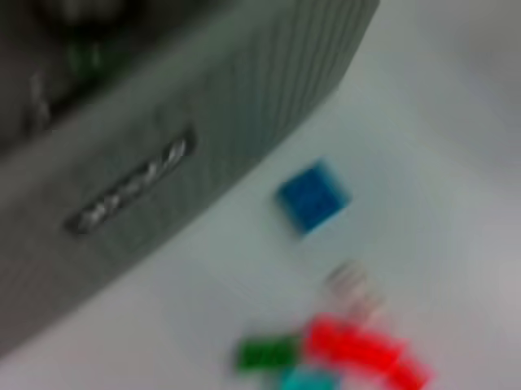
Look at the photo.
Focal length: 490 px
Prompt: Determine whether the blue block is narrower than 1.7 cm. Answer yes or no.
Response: No

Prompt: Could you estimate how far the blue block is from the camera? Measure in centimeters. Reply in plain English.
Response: The depth at the blue block is 28.5 cm.

